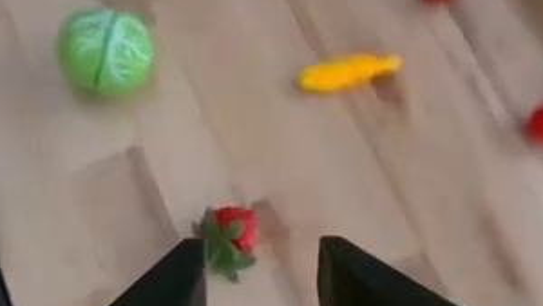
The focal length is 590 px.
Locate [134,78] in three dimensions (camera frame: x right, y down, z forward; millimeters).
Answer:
(-76, -41, 317)

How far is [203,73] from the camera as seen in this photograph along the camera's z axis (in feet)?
1.163

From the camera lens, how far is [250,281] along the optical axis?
0.323 meters

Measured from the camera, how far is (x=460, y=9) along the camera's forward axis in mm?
401

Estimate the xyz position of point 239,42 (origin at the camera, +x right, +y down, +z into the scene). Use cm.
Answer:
(-2.1, -6.8, 36.5)

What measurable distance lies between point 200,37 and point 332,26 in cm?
8.5

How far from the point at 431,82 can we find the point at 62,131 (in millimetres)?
228

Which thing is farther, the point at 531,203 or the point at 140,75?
the point at 531,203

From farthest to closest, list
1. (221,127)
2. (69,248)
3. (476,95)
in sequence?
(476,95) → (221,127) → (69,248)

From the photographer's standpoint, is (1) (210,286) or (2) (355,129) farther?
(2) (355,129)

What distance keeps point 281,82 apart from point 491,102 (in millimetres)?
134

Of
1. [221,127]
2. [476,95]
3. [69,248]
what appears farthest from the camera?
[476,95]

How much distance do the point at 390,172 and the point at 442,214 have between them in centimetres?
3.9

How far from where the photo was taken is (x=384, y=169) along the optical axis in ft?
1.171

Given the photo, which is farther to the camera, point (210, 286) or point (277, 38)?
point (277, 38)

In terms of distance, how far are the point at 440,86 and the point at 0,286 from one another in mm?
286

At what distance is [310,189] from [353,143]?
0.040 m

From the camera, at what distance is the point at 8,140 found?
0.321 m

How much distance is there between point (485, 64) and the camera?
0.392m

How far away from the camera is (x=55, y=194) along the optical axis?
0.317 metres

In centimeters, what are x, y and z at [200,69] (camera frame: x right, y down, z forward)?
(-4.4, -5.0, 35.5)

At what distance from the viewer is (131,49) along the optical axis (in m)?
0.312

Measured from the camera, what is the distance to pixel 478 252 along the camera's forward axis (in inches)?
13.87
